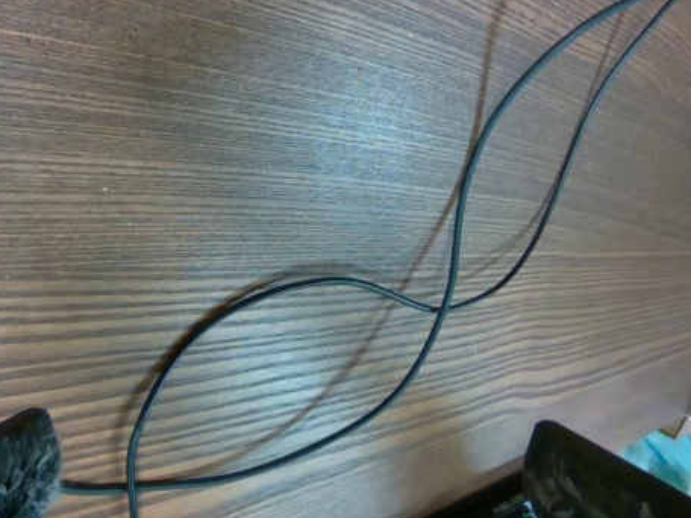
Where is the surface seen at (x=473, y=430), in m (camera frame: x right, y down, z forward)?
(0.100, 0.136, 0.395)

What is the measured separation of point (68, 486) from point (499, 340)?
28.2 centimetres

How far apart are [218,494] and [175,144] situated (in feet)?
0.596

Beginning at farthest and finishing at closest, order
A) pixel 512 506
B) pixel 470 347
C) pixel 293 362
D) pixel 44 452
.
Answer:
pixel 512 506, pixel 470 347, pixel 293 362, pixel 44 452

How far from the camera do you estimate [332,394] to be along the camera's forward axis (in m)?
0.272

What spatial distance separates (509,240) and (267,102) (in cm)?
19.4

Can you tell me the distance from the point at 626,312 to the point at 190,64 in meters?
0.468

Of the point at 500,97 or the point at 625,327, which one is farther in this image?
the point at 625,327

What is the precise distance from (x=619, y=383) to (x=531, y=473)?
0.538m

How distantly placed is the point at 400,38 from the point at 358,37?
23mm

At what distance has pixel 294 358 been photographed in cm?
24.4

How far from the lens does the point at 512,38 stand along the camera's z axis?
25.2 cm

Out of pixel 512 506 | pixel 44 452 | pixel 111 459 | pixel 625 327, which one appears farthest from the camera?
pixel 625 327

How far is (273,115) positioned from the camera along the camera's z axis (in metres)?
0.188

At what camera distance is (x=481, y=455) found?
421mm

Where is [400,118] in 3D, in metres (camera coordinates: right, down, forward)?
(0.024, -0.063, 0.227)

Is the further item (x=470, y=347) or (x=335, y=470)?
(x=470, y=347)

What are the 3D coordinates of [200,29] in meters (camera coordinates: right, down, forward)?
(-0.048, -0.076, 0.160)

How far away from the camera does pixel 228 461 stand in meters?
0.243

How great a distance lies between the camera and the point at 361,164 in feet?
0.731

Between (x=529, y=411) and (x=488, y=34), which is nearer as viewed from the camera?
(x=488, y=34)

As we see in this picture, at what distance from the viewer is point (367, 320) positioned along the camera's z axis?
267mm

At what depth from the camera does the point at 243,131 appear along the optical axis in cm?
18.2
